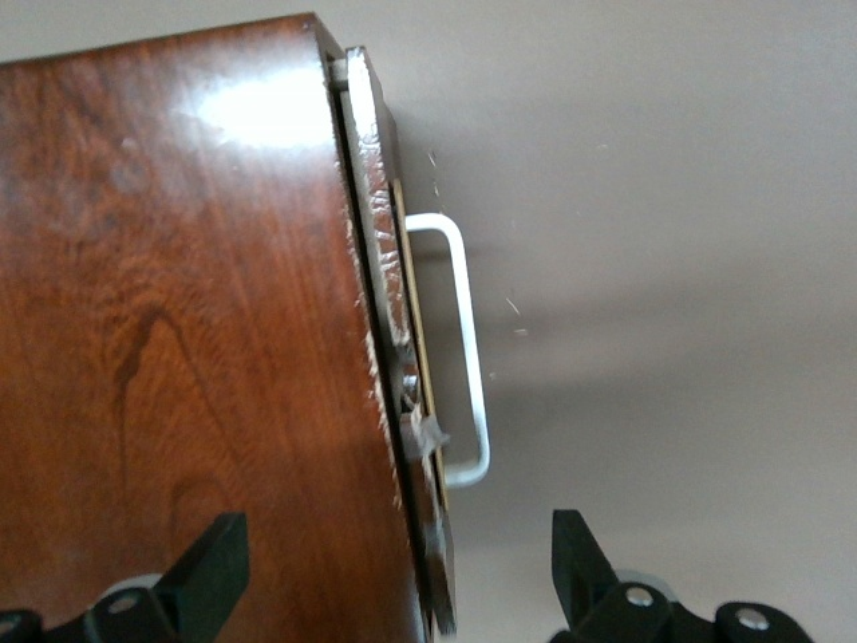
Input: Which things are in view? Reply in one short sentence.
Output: There is a brown wooden piece of furniture, a pale curved handle and two black gripper fingers.
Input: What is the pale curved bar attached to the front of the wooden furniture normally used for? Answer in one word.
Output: Pulling
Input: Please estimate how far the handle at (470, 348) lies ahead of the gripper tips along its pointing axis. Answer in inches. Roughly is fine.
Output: Around 12 inches to go.
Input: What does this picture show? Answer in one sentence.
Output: A robot gripper's two black fingers are near a glossy brown wooden piece of furniture with a pale handle on its front, against a plain grey background.
